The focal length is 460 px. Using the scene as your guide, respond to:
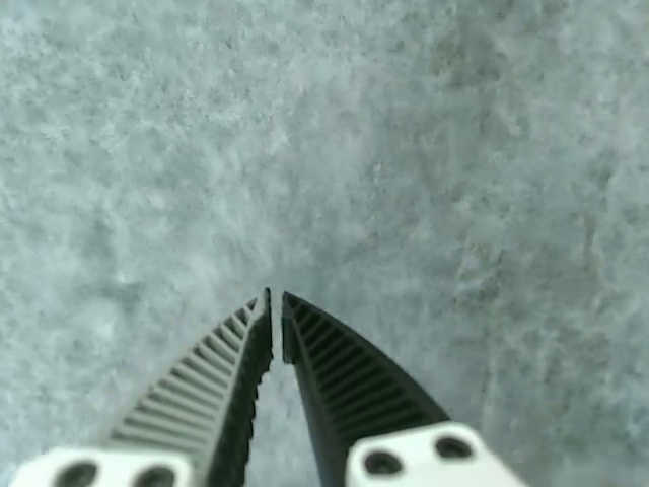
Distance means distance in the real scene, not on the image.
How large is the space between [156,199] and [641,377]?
0.154 metres

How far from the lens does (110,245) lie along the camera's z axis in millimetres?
131

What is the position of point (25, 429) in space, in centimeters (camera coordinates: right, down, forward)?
(-9.0, 5.5, 13.8)

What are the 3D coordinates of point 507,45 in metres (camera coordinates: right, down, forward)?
(0.051, -0.056, 0.127)

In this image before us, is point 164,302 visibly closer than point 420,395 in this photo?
No

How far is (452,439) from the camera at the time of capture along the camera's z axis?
2.92 inches

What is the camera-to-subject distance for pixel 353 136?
12.9 cm

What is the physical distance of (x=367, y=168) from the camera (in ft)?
0.426

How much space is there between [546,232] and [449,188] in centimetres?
3.1

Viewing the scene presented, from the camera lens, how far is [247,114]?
0.419 ft

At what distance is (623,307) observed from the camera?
136 mm

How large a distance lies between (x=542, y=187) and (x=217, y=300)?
0.099 m

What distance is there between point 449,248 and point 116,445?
96mm

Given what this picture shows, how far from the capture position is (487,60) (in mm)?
128

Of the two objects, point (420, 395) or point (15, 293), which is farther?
point (15, 293)

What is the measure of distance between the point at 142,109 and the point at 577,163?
123 millimetres

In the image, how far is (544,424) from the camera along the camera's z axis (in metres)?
0.140

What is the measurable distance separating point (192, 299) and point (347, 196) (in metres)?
0.054

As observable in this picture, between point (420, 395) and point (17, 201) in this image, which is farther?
point (17, 201)

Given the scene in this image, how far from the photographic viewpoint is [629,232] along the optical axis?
0.438 ft

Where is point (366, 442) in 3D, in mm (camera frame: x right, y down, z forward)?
(7, 32, 74)
